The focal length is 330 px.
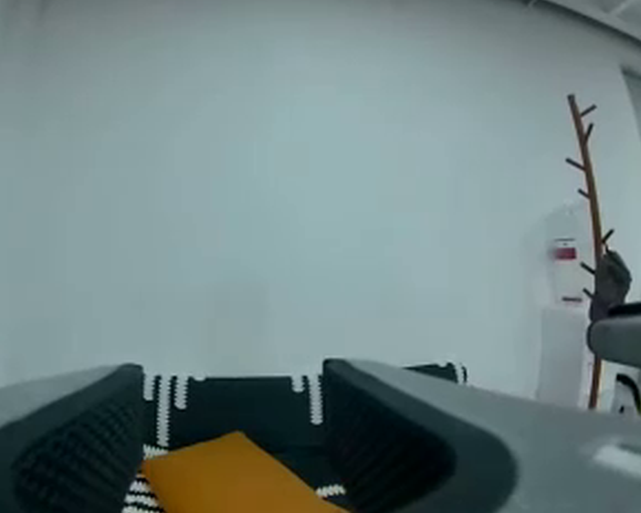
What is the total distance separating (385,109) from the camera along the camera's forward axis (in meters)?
1.503

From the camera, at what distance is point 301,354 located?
54.54 inches

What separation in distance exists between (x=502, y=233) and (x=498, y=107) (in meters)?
0.675

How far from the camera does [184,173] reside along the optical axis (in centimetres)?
127.5

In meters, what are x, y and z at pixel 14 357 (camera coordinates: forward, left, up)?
(1.071, 1.294, -0.505)

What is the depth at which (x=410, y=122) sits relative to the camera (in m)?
1.532

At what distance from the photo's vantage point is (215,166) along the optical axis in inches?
51.46

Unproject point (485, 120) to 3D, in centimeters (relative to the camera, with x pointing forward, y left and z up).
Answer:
(164.3, -88.7, 67.5)

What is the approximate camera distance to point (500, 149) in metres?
1.658

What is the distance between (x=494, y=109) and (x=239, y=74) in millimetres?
1343

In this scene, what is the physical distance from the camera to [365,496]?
83 millimetres

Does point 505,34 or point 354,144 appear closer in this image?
point 354,144

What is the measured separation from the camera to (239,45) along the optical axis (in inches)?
52.68

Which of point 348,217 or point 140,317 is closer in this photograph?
point 140,317

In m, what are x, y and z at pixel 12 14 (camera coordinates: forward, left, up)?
(0.963, 1.540, 1.239)

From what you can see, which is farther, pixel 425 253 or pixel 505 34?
pixel 505 34

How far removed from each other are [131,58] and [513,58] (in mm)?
2132

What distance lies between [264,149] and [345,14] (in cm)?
88.2

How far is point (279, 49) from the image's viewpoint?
54.54 inches

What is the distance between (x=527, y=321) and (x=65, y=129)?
7.951ft

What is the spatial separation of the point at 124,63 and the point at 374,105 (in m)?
1.206
